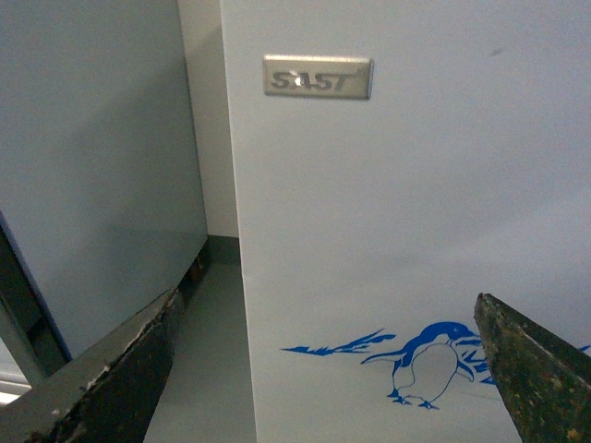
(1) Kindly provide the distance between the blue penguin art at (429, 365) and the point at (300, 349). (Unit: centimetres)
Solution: About 13.2 cm.
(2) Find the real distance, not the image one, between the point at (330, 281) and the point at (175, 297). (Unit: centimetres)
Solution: I get 25.2 cm.
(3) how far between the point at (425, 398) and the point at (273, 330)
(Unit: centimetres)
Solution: Roughly 18.1 cm in a straight line.
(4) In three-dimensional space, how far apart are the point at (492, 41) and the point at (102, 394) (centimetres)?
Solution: Roughly 25.6 cm in a straight line.
